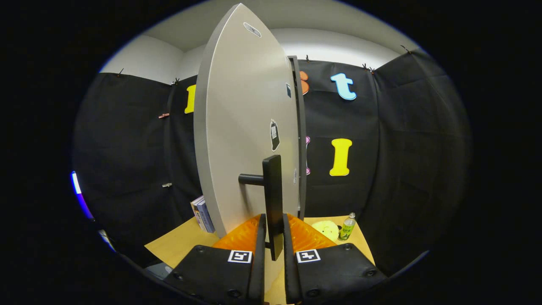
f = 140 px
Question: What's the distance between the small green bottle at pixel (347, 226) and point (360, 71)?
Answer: Close to 1247 mm.

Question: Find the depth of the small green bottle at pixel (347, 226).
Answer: Looks like 505 mm.

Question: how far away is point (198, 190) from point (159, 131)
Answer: About 698 mm apart.

